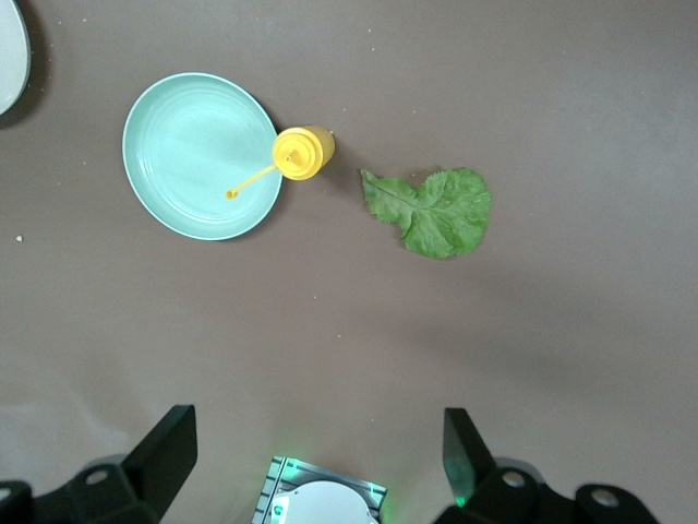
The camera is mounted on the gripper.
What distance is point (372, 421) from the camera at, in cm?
Its depth is about 64.6 centimeters.
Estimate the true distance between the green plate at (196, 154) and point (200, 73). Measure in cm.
I'd say 9.6 centimeters.
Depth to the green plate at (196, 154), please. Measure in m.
It's about 0.527 meters away.
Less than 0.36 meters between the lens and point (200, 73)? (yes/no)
no
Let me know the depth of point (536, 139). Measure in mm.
I'd say 498 millimeters.
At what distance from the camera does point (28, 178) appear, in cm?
Looks like 55.7 centimeters.
